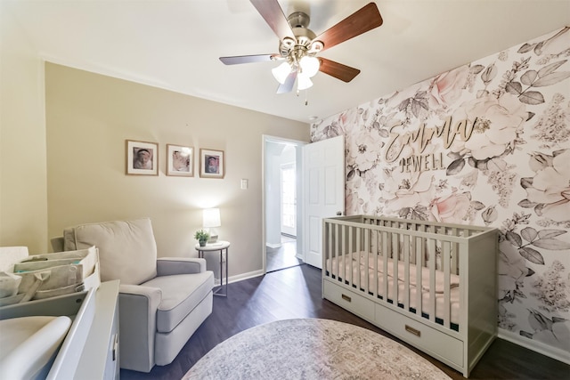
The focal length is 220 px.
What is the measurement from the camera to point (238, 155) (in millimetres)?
2963

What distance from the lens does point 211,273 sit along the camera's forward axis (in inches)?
80.2

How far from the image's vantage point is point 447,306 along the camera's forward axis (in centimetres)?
151

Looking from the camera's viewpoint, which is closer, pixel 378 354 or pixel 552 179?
pixel 378 354

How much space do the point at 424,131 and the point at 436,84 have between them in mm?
453

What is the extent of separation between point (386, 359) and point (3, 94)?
262 cm

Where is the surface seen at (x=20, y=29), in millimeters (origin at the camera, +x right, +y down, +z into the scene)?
(-1816, -1102, 1513)

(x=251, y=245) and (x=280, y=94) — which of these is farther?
(x=251, y=245)

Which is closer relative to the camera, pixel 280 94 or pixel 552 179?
pixel 552 179

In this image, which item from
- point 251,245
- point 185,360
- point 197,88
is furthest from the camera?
point 251,245

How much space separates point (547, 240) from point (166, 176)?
11.3 ft

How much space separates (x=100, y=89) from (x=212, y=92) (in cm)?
104

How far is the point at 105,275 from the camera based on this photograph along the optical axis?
1.63 metres

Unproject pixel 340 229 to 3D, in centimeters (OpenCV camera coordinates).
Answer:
(63, 44, 249)

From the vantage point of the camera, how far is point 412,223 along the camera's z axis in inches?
93.1

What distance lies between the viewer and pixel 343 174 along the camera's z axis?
3.07m

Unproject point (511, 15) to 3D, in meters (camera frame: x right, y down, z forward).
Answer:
(1.50, -1.16, 1.46)

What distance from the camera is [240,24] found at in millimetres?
1503

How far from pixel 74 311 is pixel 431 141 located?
2903mm

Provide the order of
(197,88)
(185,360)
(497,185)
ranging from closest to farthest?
(185,360)
(497,185)
(197,88)

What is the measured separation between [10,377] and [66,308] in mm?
522

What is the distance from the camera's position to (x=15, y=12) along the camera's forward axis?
4.58ft

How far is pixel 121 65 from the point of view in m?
2.00
